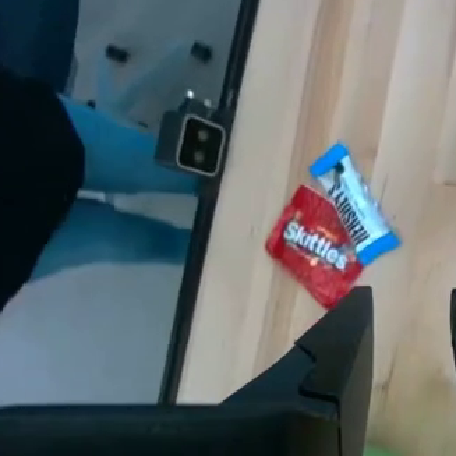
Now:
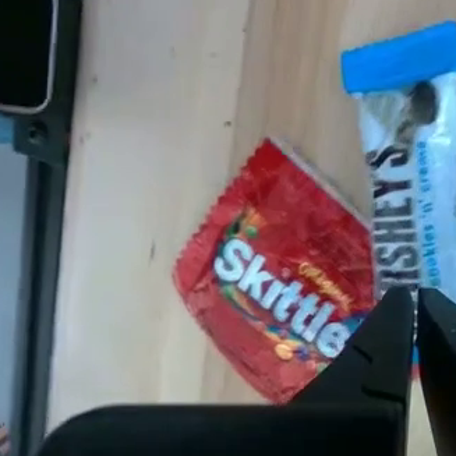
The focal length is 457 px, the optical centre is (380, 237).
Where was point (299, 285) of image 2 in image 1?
[317, 235]
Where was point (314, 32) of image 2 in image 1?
[319, 145]
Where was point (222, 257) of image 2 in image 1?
[286, 230]
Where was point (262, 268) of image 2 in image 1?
[303, 231]
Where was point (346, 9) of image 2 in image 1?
[330, 136]
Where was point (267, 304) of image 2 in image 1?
[305, 245]
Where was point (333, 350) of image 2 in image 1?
[333, 259]
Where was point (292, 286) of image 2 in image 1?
[314, 236]
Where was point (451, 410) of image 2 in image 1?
on the gripper
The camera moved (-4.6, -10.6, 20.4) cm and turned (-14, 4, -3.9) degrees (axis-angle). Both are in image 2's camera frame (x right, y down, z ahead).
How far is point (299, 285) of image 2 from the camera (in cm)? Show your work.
Same point in image 1: (317, 235)
Lens distortion: small
Corrected for the turn = (317, 235) rotated by (14, -4, 3.9) degrees = (286, 115)
Disparity in y = 115 - 285 = -170 px
Pixels from centre = 115 - 237 = -122 px
Depth = (focal length * move down - pixels from centre * move ahead) / disparity = (457 * (-10.6) - (-122) * 20.4) / (-170) = (-4844.2 - (-2488.8)) / (-170) = -2355.4 / (-170) = 13.9 cm
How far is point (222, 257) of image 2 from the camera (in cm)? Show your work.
Same point in image 1: (286, 230)
Lens distortion: small
Corrected for the turn = (286, 230) rotated by (14, -4, 3.9) degrees = (253, 106)
Disparity in y = 106 - 257 = -151 px
Pixels from centre = 106 - 237 = -131 px
Depth = (focal length * move down - pixels from centre * move ahead) / disparity = (457 * (-10.6) - (-131) * 20.4) / (-151) = (-4844.2 - (-2672.4)) / (-151) = -2171.8 / (-151) = 14.4 cm
